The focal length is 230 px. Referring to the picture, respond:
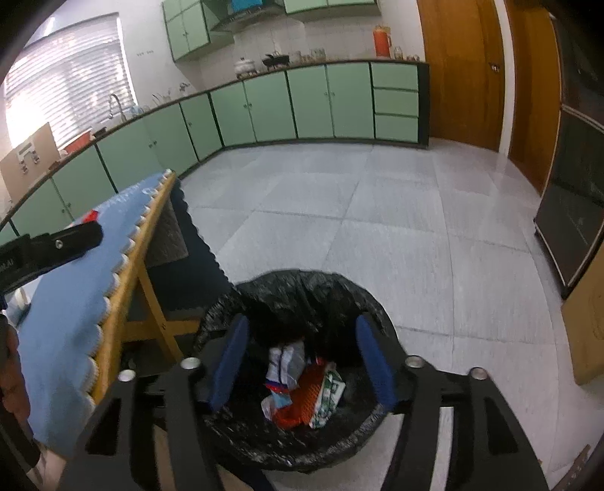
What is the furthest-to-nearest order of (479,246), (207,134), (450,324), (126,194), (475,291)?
(207,134) → (479,246) → (475,291) → (450,324) → (126,194)

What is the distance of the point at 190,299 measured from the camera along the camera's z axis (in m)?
0.723

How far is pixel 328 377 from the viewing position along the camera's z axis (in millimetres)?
459

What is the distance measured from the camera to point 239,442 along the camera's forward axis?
0.234m

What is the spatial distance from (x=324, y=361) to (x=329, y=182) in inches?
44.55

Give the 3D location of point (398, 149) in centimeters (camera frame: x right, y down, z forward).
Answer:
(80.7, -91.1, 168.4)

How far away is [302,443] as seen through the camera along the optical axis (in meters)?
0.256

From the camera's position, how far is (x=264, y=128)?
2.075 meters

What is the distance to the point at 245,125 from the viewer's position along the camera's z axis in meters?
2.108

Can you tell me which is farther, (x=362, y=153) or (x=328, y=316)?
(x=362, y=153)

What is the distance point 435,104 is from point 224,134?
2.300 meters

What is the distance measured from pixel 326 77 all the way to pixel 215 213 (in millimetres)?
1453

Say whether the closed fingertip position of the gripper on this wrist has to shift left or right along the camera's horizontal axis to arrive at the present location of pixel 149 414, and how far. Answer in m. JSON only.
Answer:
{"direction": "left", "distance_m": 0.055}

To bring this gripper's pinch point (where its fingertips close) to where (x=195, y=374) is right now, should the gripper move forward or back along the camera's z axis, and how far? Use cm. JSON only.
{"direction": "back", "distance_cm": 6.0}

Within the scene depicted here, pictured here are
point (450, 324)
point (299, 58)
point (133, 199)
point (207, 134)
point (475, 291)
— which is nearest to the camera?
point (133, 199)

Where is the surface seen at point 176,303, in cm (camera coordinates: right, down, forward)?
(-43.6, 15.9, 70.9)

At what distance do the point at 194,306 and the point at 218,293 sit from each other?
10.1 cm

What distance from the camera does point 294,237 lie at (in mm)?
1026

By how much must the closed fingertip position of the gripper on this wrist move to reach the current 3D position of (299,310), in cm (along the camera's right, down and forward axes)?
(-0.7, 6.0, 28.6)

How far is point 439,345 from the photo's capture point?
57.0 cm

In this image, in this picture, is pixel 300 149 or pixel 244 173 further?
pixel 300 149

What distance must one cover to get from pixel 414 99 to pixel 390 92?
203 millimetres

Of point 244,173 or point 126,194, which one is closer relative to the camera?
point 126,194

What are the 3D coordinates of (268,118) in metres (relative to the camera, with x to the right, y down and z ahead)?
(-0.327, -1.367, 1.971)

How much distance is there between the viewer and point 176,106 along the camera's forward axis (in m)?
1.619

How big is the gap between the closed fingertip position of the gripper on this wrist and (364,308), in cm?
26.8

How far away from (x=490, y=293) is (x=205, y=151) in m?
2.631
